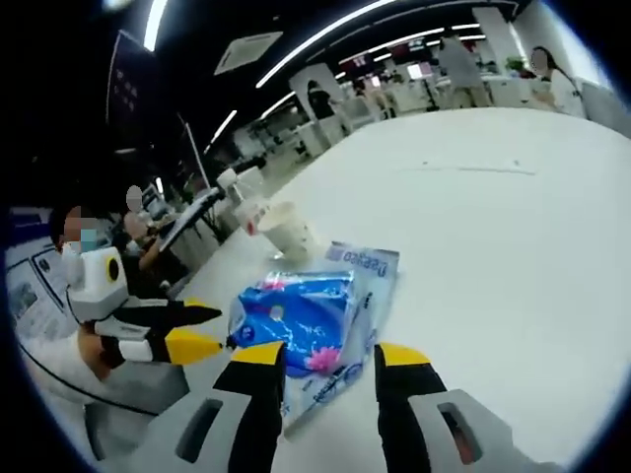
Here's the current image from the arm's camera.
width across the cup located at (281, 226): 5.3 cm
